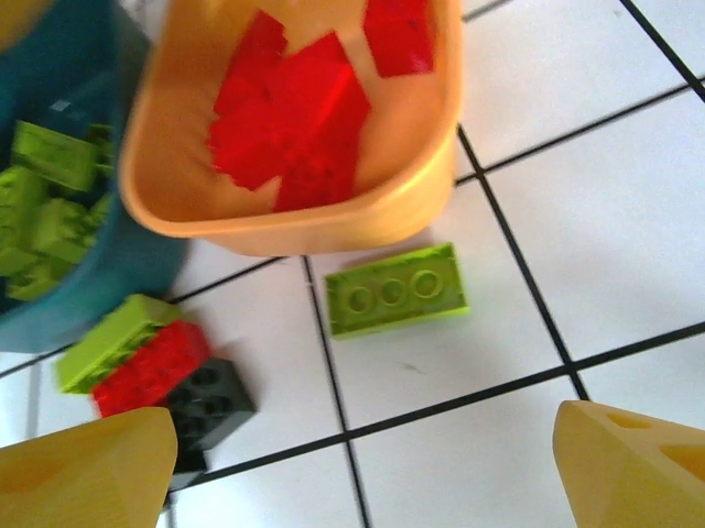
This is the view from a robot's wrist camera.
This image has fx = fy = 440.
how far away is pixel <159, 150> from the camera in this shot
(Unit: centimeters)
About 22.7 cm
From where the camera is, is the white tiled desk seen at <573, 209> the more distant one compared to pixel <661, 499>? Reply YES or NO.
YES
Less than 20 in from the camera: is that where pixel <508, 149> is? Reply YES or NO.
YES
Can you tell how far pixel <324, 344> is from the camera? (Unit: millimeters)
About 215 mm
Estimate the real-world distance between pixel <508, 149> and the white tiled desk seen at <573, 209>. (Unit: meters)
About 0.044 m
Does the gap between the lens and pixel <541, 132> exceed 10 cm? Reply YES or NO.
YES
